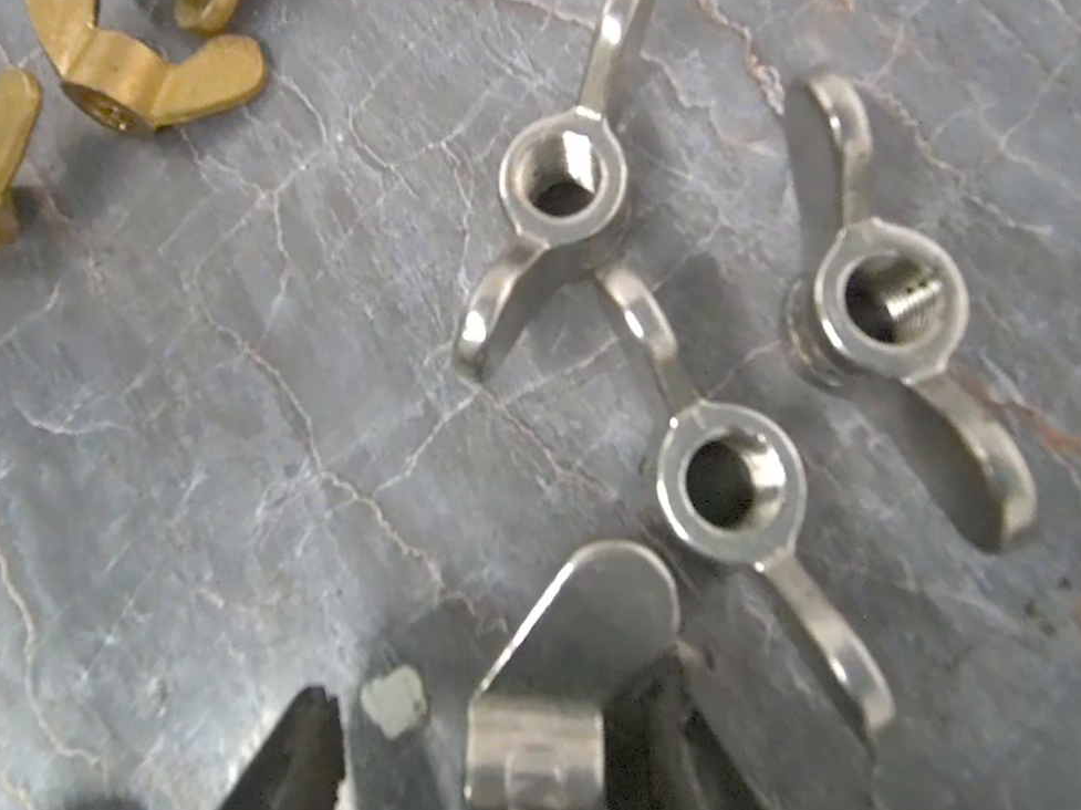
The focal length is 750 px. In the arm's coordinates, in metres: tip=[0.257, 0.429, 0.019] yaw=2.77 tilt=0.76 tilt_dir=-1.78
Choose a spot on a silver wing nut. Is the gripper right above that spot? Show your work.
Silver wing nut: at (529, 785)
Spot straight below the gripper: (474, 740)
Offset right in the picture ≈ 0.008 m
Offset up in the picture ≈ -0.001 m
Picture right, in the arm's axes = (cos(yaw), sin(yaw)) = (cos(2.77), sin(2.77)) = (-0.932, 0.363)
Picture up, in the arm's axes = (-sin(yaw), cos(yaw)) = (-0.363, -0.932)
Move = offset right · picture right + offset up · picture up = 0.008 · (-0.932, 0.363) + (-0.001) · (-0.363, -0.932) = (-0.007, 0.004) m
Target = tip + move = (0.257, 0.429) + (-0.007, 0.004) = (0.250, 0.433) m
Distance to move = √((-0.007)² + 0.004²) = 0.008 m
Lined up (within 0.02 m)? 0.008 < 0.02, so yes
